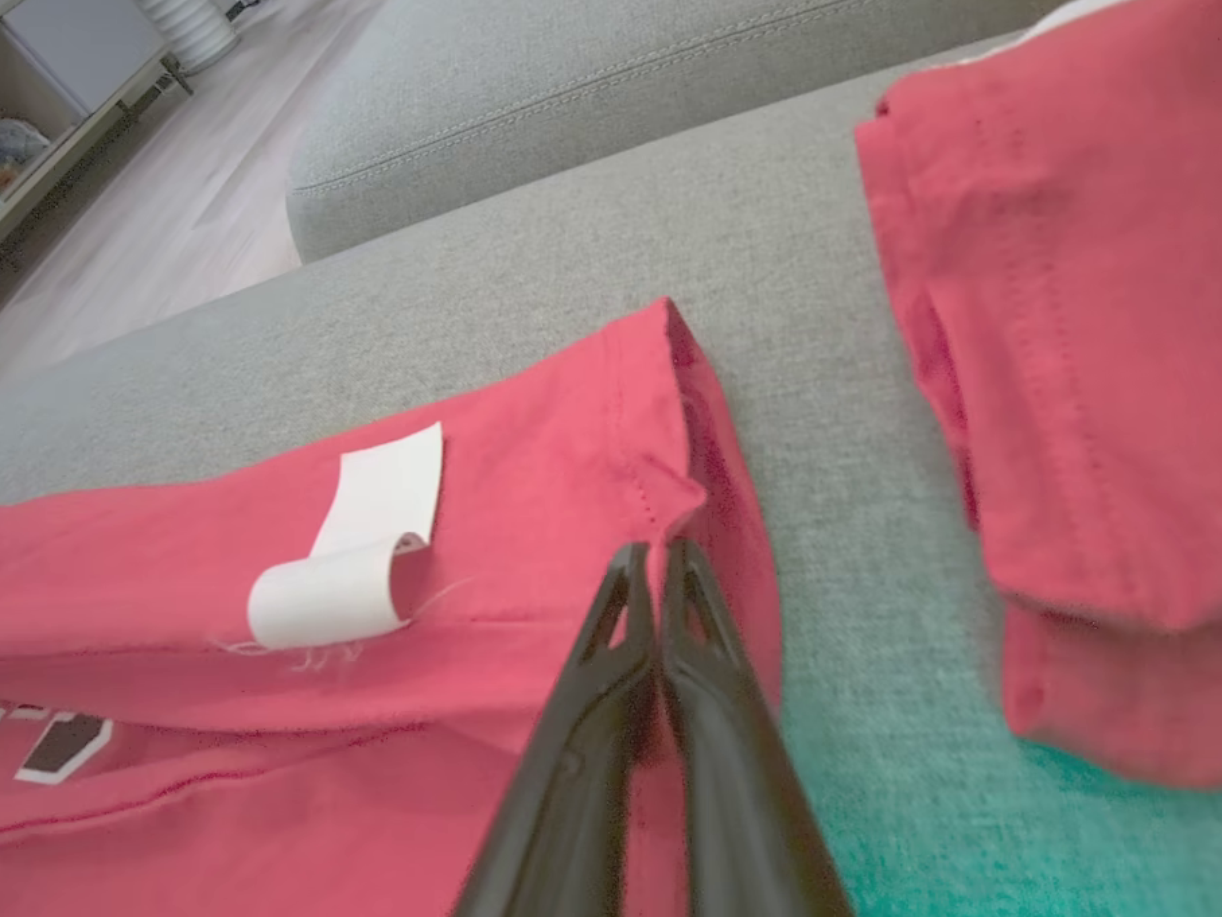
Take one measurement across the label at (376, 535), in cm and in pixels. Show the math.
True size ≈ 4.9 cm
Edges: (299, 647), (442, 440)
Size in pixels = √((442 - 299)² + (647 - 440)²) = 252 px
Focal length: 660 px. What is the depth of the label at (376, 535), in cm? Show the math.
Depth = focal length · true size / size in pixels = 660 · 4.9 / 252 = 12.8 cm
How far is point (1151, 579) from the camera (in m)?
0.082
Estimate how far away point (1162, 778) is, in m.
0.086
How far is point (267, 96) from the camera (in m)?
1.963
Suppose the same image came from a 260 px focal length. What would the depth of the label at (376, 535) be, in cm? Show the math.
Depth = focal length · true size / size in pixels = 260 · 4.9 / 252 = 5.1 cm
